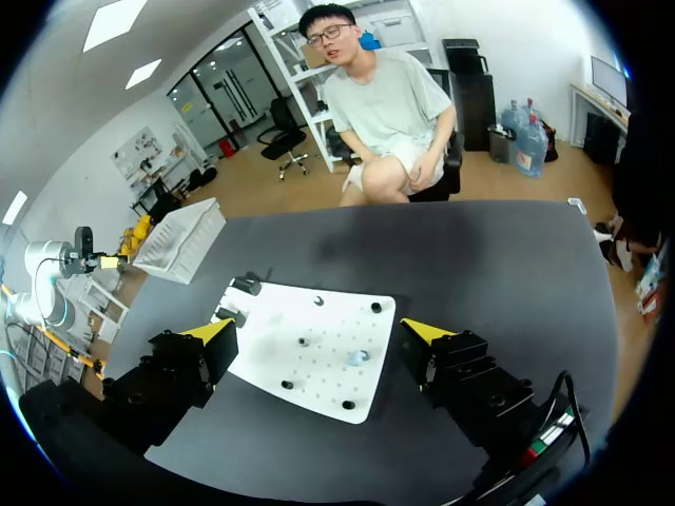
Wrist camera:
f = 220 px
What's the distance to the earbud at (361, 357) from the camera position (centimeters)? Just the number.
22.1
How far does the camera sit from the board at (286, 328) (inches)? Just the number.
11.5
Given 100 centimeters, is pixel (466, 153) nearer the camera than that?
nope
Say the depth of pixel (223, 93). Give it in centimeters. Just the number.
319.0
